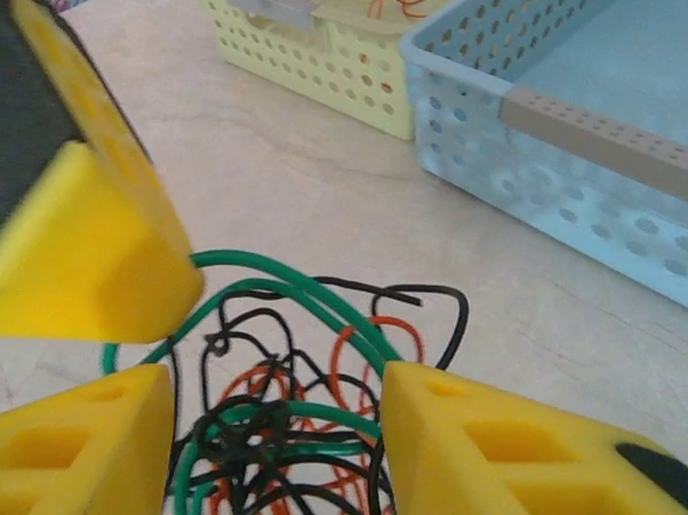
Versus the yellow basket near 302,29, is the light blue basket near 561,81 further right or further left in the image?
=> right
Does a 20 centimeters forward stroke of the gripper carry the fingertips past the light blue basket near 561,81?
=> no
